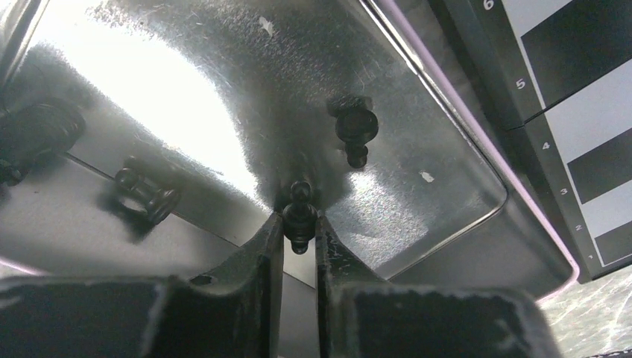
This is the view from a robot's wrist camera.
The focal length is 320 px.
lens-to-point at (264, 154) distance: 5.2 inches
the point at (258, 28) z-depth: 4.0 inches
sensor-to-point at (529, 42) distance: 3.9 inches
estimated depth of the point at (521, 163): 5.2 inches
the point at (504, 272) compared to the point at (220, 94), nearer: the point at (220, 94)
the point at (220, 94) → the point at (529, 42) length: 4.1 inches
